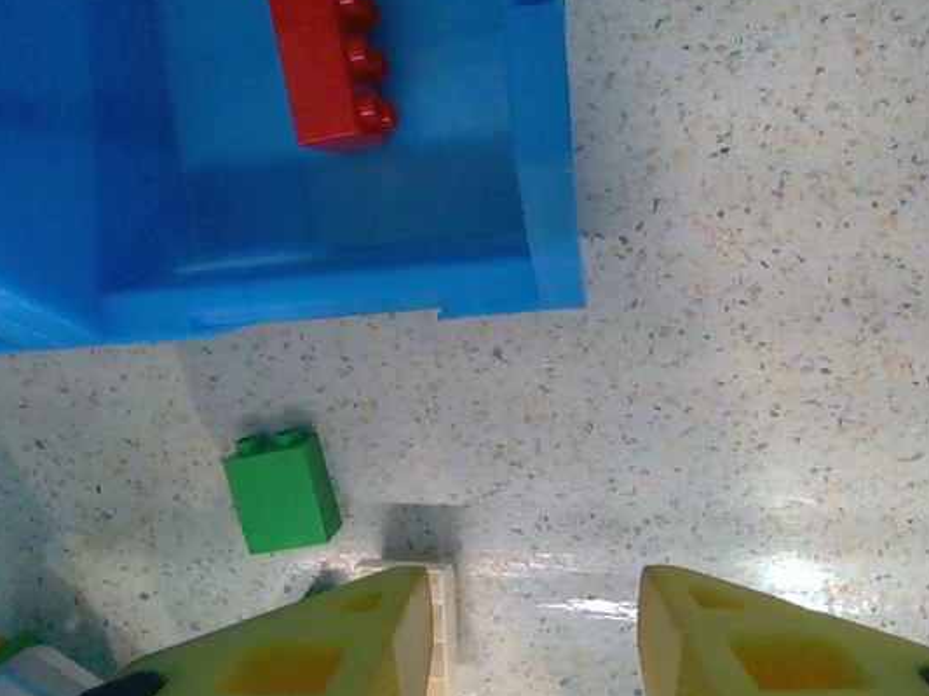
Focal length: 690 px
### Would telling the robot to swing its gripper leftward in the camera frame send it away from it or toward it, with respect to the square green brick @ (281,489)? Answer in JSON.
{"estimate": "toward it"}

### Sliding the square green brick @ (281,489) straight sideways out of the frame, which way is the longer trip, left or right? Answer in JSON.
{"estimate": "right"}

